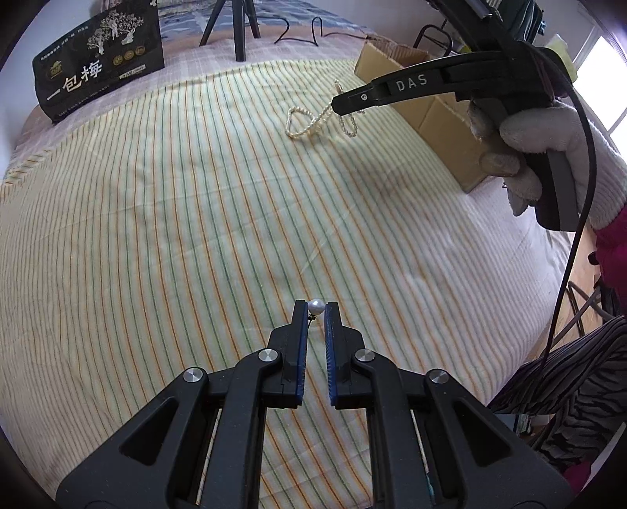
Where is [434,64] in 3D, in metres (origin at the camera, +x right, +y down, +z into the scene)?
(0.058, -0.089, 0.081)

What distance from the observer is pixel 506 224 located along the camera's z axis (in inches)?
9.07

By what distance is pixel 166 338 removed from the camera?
0.405 feet

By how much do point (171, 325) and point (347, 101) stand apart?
20.6 cm

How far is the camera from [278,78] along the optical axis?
25.3 cm

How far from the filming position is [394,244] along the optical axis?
0.183 meters

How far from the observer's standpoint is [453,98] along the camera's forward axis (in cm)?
30.8

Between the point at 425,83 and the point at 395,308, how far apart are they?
14.5 cm

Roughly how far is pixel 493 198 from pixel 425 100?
0.491ft

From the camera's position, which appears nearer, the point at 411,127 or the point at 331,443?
the point at 331,443

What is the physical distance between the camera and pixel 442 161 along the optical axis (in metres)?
0.245

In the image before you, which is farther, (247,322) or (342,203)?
(342,203)

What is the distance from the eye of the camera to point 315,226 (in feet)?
0.574

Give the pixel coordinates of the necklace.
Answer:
(309, 123)

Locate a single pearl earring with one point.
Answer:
[315,305]

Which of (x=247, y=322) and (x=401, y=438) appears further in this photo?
(x=247, y=322)

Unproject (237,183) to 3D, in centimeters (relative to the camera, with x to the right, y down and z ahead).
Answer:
(-6.0, -4.9, 17.7)

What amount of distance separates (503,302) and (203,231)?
277 mm

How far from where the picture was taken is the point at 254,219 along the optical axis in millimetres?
169
